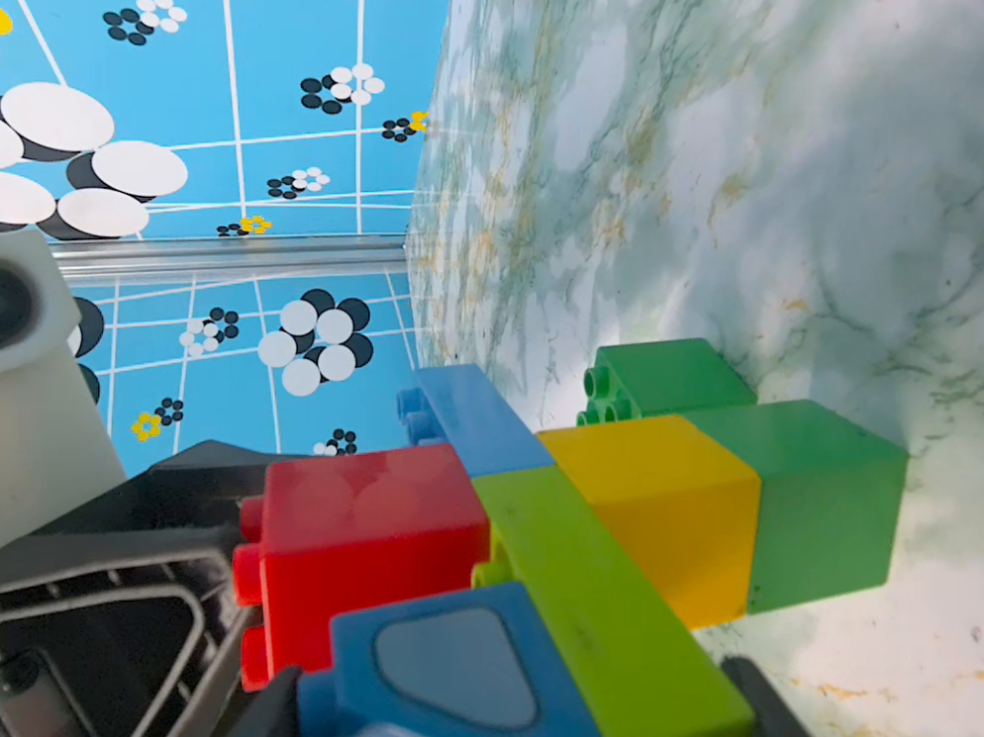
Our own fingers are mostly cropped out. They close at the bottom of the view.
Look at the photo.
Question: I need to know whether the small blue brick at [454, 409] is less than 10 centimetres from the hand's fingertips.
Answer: Yes

